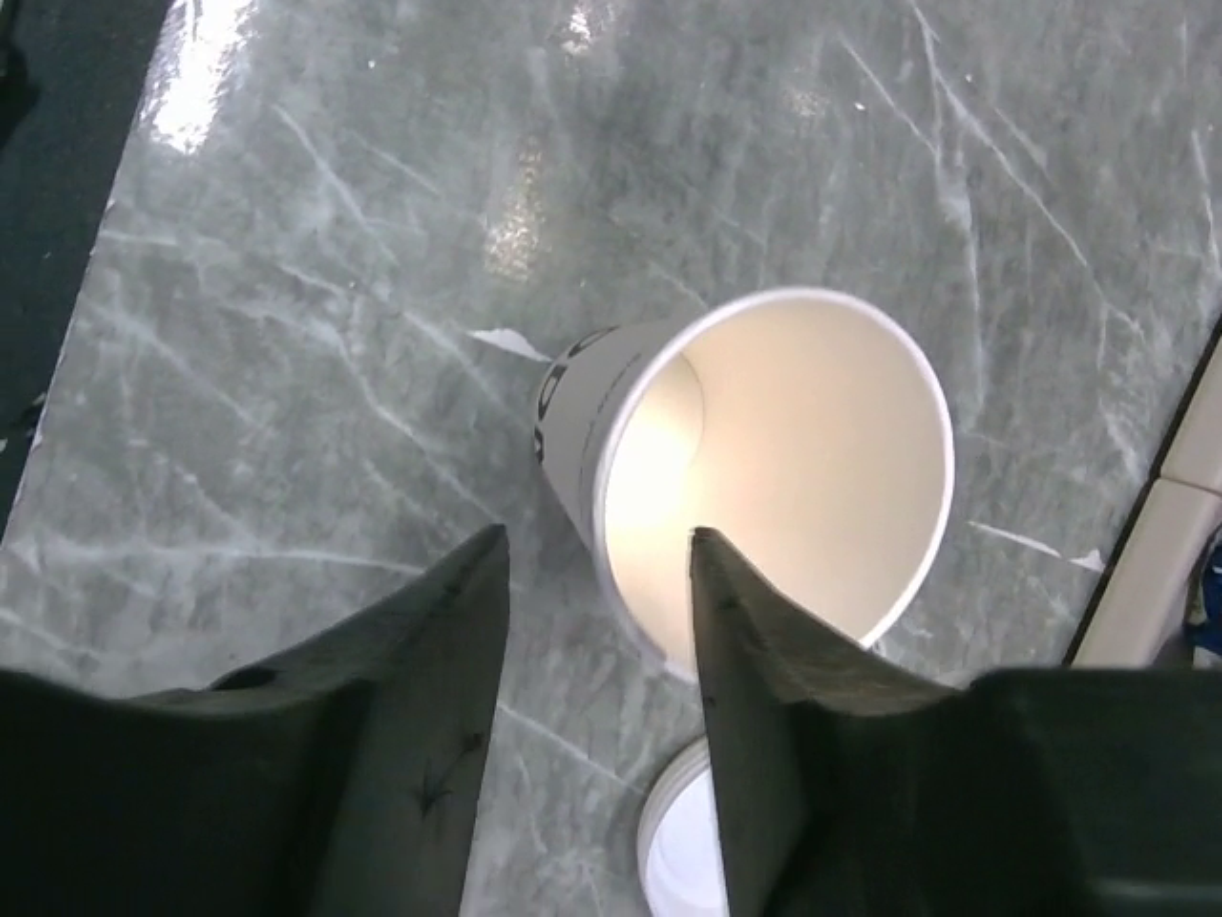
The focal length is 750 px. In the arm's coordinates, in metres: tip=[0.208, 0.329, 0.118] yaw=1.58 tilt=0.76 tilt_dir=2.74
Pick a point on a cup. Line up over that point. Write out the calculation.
Cup: at (778, 421)
Where the gripper would land: (496, 451)
Error right in the image ≈ 0.072 m
Error up in the image ≈ 0.014 m
Image right, in the arm's axes = (cos(yaw), sin(yaw)) = (cos(1.58), sin(1.58)) = (-0.009, 1.000)
Image up, in the arm's axes = (-sin(yaw), cos(yaw)) = (-1.000, -0.009)
Move = error right × image right + error up × image up = 0.072 × (-0.009, 1.000) + 0.014 × (-1.000, -0.009) = (-0.015, 0.072) m
Goal = tip + move = (0.208, 0.329) + (-0.015, 0.072) = (0.193, 0.401) m
Length of the move = √((-0.015)² + 0.072²) = 0.074 m
Lined up before the move (within 0.02 m)? 0.074 ≥ 0.02, so no
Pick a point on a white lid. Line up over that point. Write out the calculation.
White lid: at (676, 839)
Where the gripper would land: (496, 451)
Error right in the image ≈ 0.063 m
Error up in the image ≈ -0.157 m
Image right, in the arm's axes = (cos(yaw), sin(yaw)) = (cos(1.58), sin(1.58)) = (-0.009, 1.000)
Image up, in the arm's axes = (-sin(yaw), cos(yaw)) = (-1.000, -0.009)
Move = error right × image right + error up × image up = 0.063 × (-0.009, 1.000) + (-0.157) × (-1.000, -0.009) = (0.156, 0.064) m
Goal = tip + move = (0.208, 0.329) + (0.156, 0.064) = (0.364, 0.393) m
Length of the move = √(0.156² + 0.064²) = 0.169 m
Lined up before the move (within 0.02 m)? 0.169 ≥ 0.02, so no
